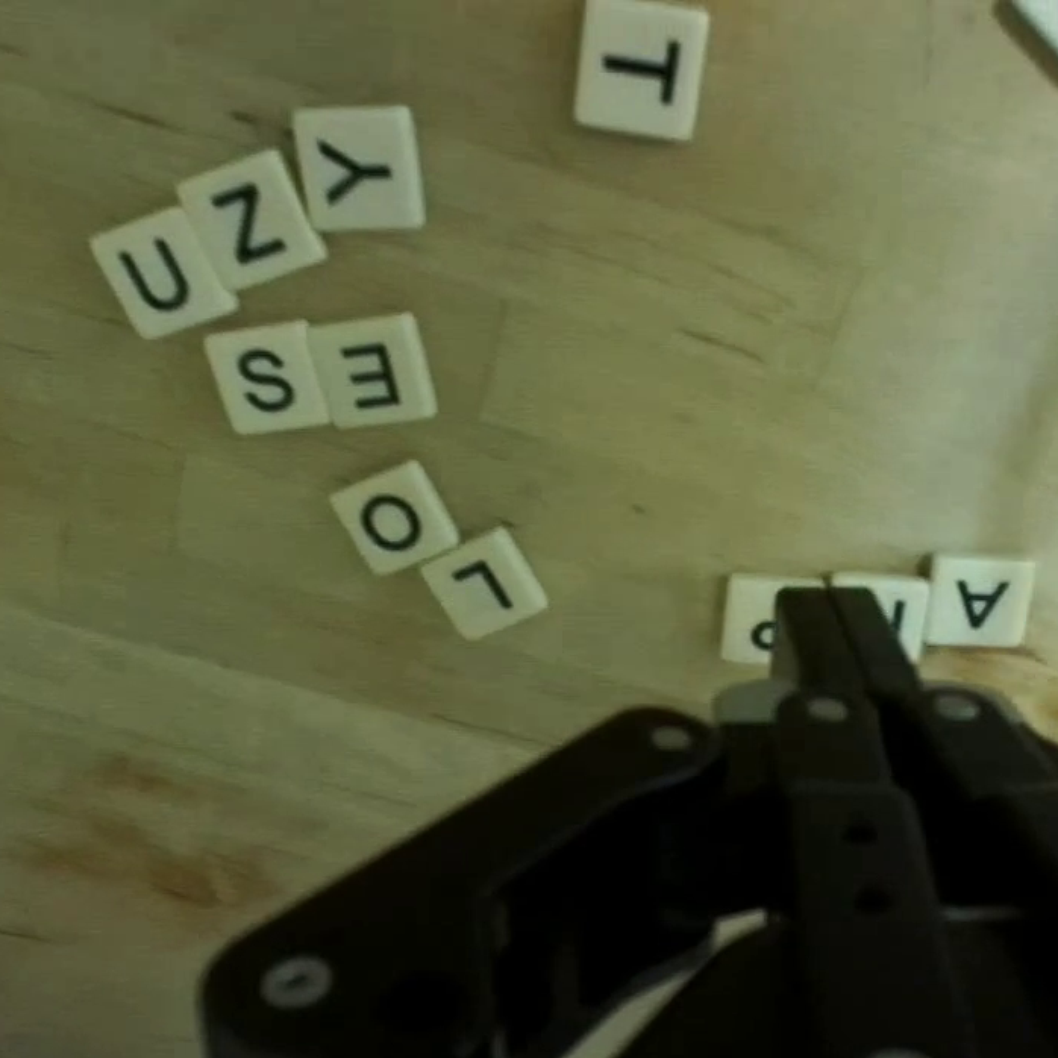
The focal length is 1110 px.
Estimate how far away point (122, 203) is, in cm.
18.9
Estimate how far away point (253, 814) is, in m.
0.25
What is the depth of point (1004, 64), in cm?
17.3
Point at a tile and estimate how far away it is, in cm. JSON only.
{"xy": [641, 55], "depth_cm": 17.1}
